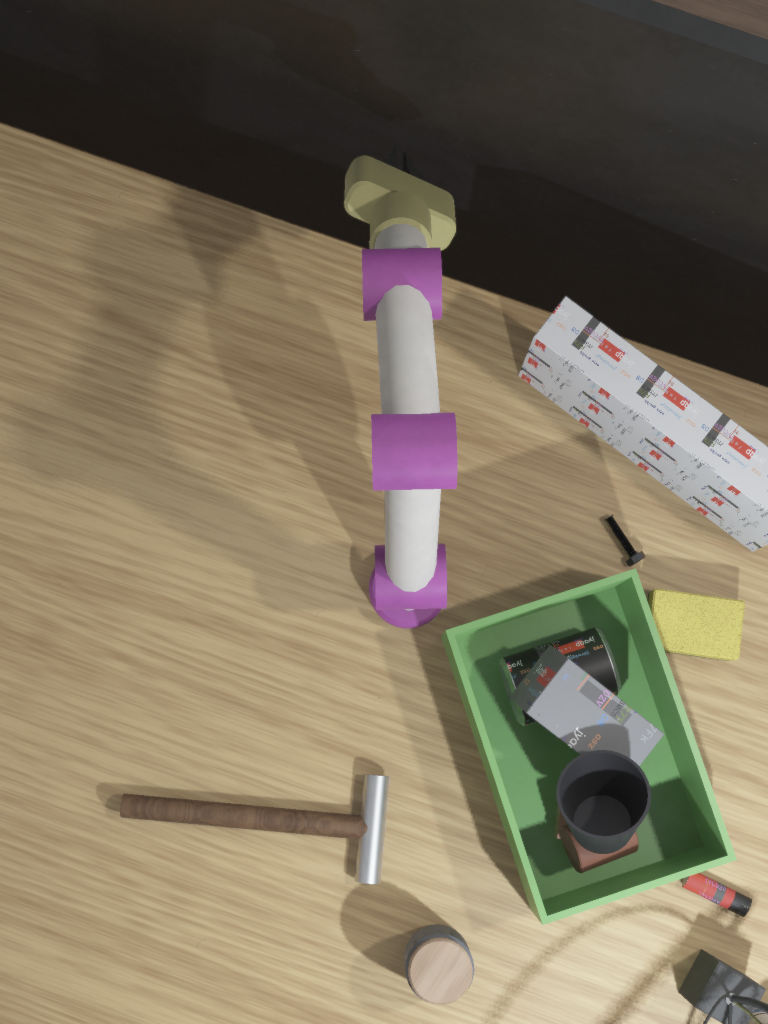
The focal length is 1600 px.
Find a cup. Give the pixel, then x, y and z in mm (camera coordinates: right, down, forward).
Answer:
(603,799), at (219, 287, 1599)

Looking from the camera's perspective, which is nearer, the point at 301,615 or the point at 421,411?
the point at 421,411

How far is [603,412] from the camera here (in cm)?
164.0

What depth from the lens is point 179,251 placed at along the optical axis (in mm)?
1765

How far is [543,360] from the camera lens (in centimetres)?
162.2

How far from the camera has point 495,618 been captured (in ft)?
5.226

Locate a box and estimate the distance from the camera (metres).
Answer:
(583, 709), 1.565 metres

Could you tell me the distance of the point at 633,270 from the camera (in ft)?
6.059

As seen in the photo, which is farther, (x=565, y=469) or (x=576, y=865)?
(x=565, y=469)

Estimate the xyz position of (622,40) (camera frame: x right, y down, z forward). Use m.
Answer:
(0.194, -0.383, 1.304)

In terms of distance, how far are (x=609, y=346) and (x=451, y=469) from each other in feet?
1.152

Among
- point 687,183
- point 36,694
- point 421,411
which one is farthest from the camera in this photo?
point 36,694

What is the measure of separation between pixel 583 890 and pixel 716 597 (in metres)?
0.333

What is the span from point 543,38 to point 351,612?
0.645 metres

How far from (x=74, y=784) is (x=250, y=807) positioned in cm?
19.0

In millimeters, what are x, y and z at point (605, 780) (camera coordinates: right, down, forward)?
(218, 264, 1578)

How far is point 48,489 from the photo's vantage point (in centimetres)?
173.0

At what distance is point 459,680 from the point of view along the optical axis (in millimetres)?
1629

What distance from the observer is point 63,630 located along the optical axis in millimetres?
1710
